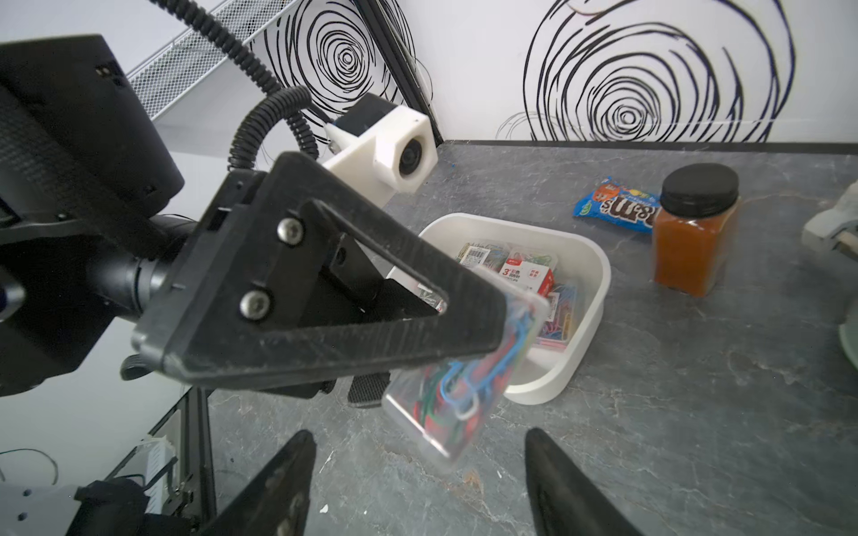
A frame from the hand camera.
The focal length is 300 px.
**Does the amber jar at 695,236 miss out on being the less distant of it and the blue candy packet at 618,209 from the lens? Answer in JSON.**
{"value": "no"}

**Suppose a hand presses on the camera-view right side of the amber jar at 695,236 and shoves it sideways; will the amber jar at 695,236 go away from the gripper or toward the gripper? Answer in JSON.**
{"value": "toward the gripper"}

**Would nudging the camera leftward bring the amber jar at 695,236 closer to the middle of the view? Answer in JSON.**
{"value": "no"}

**Which direction should the blue candy packet at 618,209 be pushed, away from the camera or toward the camera, so it ends up the same distance from the lens as the amber jar at 695,236? Answer in JSON.**
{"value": "toward the camera"}

**Laying a cloth over one half of the frame, left or right, which half leaves the part of the white storage box at 599,278 covered? Answer in JSON.**
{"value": "right"}

